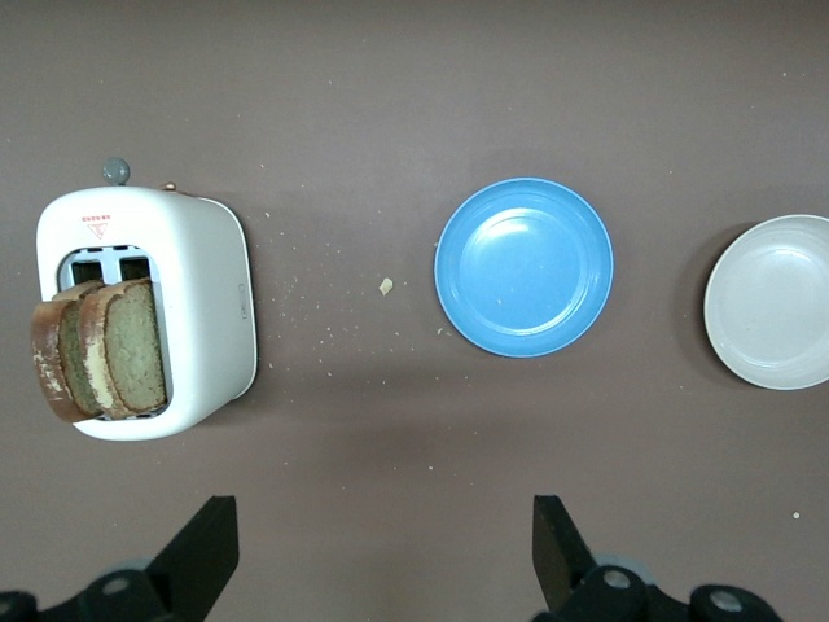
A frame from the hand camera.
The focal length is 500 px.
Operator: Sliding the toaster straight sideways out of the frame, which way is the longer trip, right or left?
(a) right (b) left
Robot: (a) right
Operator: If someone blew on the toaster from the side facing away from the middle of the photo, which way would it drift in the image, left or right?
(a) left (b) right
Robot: (b) right
